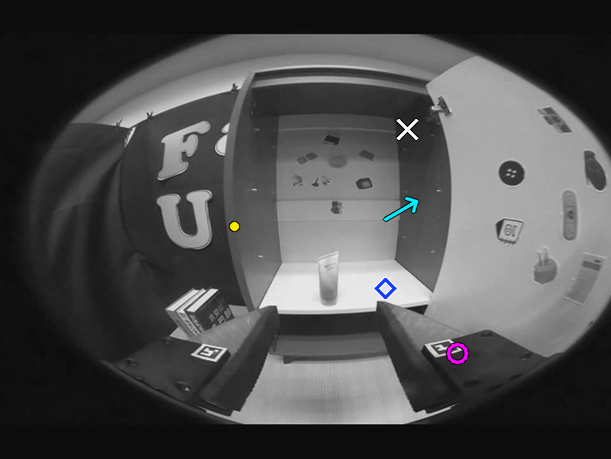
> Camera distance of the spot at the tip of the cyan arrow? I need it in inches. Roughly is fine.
18 inches
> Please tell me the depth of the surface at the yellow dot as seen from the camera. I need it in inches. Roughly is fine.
12 inches
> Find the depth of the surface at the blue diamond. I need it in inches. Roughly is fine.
17 inches
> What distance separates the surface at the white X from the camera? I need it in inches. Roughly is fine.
18 inches
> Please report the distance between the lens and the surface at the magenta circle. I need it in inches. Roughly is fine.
2 inches
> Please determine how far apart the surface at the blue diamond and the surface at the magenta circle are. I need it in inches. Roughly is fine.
16 inches
